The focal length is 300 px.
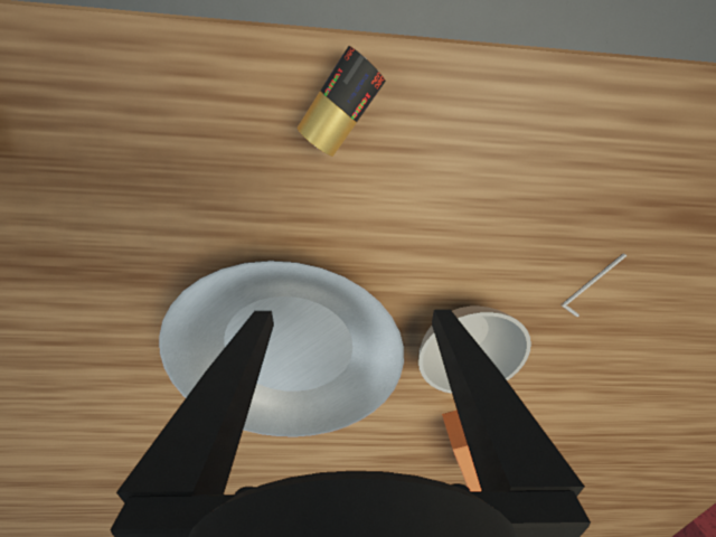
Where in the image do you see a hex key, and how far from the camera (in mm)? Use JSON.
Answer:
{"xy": [589, 283], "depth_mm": 254}

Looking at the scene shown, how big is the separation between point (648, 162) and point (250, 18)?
971 mm

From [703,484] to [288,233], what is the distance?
2.252 feet

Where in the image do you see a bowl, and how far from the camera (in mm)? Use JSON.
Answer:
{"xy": [490, 336], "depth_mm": 274}

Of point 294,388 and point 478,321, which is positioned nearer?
point 478,321

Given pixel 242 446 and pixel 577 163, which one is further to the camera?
pixel 242 446

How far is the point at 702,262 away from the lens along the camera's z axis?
25.1 cm

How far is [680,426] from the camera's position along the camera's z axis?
36.7 cm

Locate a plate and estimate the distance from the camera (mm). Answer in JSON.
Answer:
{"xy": [308, 351], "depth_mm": 277}

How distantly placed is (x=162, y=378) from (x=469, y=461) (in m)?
0.32

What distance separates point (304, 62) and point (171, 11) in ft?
3.11

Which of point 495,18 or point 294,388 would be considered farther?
point 495,18

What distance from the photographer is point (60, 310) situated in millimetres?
249

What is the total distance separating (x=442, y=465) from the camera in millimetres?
388

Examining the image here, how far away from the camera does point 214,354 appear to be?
10.57 inches

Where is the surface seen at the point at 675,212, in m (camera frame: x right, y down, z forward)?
(0.238, -0.042, 0.228)

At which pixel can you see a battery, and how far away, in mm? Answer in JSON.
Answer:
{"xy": [341, 102], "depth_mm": 161}

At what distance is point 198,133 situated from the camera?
7.43 inches

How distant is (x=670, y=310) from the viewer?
275mm

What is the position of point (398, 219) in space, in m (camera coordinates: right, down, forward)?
(0.030, -0.036, 0.222)

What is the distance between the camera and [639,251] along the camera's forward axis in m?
0.24
